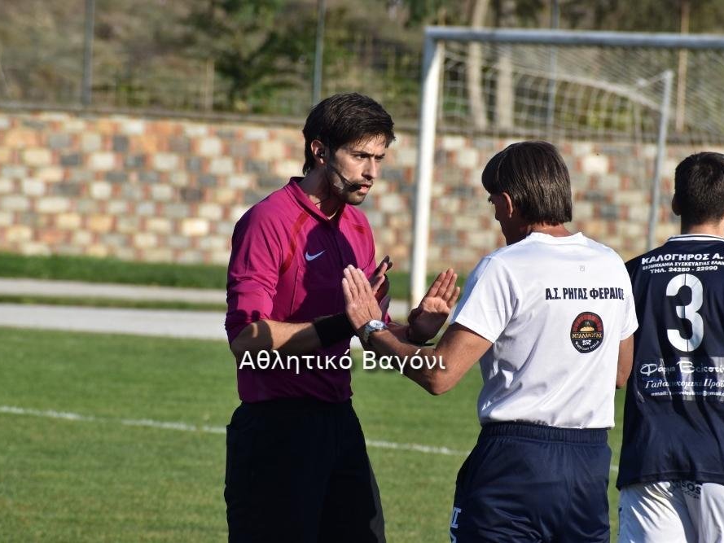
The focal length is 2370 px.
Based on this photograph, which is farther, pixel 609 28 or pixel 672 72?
pixel 609 28

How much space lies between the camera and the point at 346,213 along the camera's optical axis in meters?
9.36

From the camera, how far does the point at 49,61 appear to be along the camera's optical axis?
6748 centimetres

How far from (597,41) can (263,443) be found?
21.6 meters

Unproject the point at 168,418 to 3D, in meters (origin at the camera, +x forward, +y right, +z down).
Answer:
(20.51, -1.67, 1.27)

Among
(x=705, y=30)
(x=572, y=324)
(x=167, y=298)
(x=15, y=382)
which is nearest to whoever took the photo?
(x=572, y=324)

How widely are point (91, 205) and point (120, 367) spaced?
23.7 m

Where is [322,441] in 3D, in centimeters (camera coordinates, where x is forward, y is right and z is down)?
(868, -15, 62)

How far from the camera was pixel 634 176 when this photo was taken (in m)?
46.4

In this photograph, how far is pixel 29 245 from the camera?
162ft

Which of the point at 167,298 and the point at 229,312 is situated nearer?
the point at 229,312

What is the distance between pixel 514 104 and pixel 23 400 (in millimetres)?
22124

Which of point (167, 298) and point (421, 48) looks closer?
point (167, 298)

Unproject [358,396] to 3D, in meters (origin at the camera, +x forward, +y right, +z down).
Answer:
(23.42, -0.03, 1.24)

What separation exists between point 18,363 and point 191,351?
3.20 m

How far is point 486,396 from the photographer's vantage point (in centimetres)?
781

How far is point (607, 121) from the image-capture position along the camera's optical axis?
42825 mm

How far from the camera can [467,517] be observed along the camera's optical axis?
767 cm

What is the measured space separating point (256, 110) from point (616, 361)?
4250 cm

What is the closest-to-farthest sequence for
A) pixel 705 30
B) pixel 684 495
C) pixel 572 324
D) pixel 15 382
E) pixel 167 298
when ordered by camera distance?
pixel 572 324, pixel 684 495, pixel 15 382, pixel 167 298, pixel 705 30

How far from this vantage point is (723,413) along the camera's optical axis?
363 inches

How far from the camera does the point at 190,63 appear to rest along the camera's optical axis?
53423mm

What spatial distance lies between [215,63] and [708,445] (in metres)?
42.6
